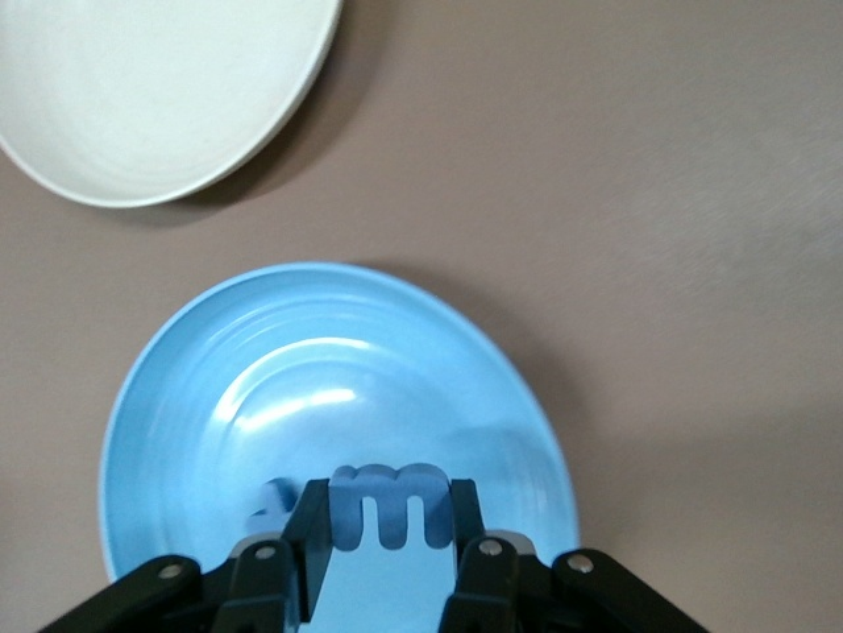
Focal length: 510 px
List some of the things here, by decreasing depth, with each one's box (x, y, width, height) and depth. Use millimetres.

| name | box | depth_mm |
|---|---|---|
| white plate | [0, 0, 341, 207] | 253 |
| blue plate | [100, 262, 478, 370] | 224 |

